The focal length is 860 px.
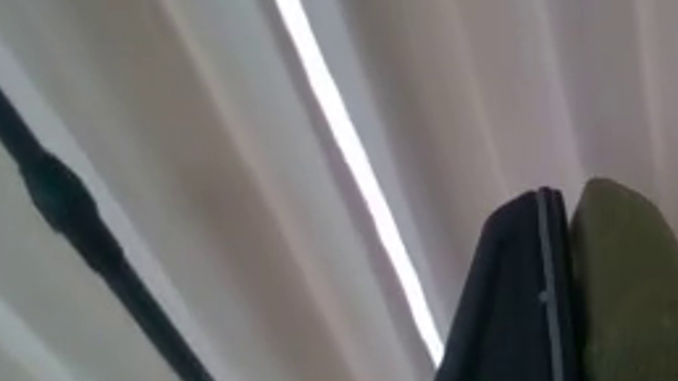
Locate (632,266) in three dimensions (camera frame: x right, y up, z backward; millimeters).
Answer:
(34, -9, -96)

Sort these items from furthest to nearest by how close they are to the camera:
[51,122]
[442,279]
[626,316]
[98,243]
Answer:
[442,279]
[51,122]
[98,243]
[626,316]

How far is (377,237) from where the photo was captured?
875mm

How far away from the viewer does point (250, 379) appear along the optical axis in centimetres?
104.5

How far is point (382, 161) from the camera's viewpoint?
0.794m

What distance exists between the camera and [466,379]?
0.284 ft

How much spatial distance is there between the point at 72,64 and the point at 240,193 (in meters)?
0.217

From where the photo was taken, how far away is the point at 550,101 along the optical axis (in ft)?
2.447

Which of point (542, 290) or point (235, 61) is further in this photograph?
point (235, 61)

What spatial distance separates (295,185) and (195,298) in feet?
0.584

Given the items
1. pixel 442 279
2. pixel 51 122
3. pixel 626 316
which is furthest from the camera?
pixel 442 279

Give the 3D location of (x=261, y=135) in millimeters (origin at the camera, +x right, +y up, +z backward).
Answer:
(-67, 50, -831)

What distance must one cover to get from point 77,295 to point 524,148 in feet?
1.607

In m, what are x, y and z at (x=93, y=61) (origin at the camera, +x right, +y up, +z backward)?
(-0.193, 0.103, -0.761)

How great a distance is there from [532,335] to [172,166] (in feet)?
2.557

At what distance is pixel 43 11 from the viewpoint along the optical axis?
2.368 feet

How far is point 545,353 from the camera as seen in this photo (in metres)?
0.087

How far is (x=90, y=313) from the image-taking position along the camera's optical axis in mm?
979

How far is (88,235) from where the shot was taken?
0.630 m

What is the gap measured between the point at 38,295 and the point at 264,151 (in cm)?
28.5

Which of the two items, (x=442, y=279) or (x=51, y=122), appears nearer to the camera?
(x=51, y=122)

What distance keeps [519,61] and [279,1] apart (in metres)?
0.202

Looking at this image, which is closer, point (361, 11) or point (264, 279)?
point (361, 11)
